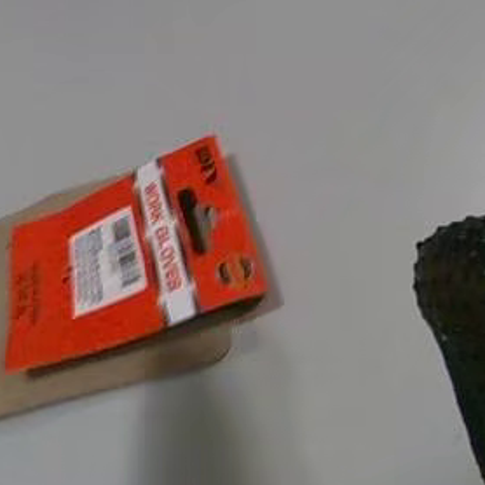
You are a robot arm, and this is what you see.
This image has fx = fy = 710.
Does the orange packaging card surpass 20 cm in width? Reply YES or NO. NO
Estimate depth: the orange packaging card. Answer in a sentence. The orange packaging card sits about 18.7 cm away.
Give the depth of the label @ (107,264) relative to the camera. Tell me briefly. 19.1 cm, roughly.
